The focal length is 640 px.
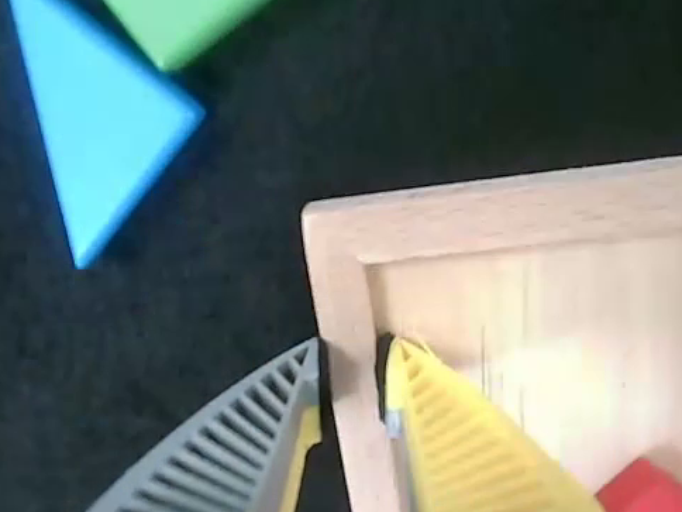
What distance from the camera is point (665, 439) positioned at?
4.56 inches

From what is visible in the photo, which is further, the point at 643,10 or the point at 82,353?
the point at 82,353

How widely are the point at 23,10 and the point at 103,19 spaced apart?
10mm

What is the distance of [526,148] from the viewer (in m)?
0.099

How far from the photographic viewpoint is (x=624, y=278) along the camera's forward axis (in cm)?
10.6

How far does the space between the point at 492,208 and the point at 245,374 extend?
0.053 metres

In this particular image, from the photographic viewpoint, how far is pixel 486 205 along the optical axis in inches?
3.88

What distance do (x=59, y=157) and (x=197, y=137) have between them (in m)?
0.020

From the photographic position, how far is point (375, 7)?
0.093 meters

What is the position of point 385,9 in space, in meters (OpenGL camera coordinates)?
(0.006, 0.036, -0.093)

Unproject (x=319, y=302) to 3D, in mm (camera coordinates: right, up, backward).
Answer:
(-4, -8, -106)

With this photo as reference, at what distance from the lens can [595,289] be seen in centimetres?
10.7

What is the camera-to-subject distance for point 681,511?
109 mm

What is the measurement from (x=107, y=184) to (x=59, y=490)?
6.8 centimetres

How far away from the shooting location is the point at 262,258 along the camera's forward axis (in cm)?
10.8

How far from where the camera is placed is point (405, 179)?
102mm

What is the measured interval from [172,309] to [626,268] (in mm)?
77

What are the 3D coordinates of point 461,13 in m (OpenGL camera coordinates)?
(0.017, 0.035, -0.093)

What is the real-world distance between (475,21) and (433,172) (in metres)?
0.023

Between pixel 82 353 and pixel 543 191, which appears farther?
pixel 82 353
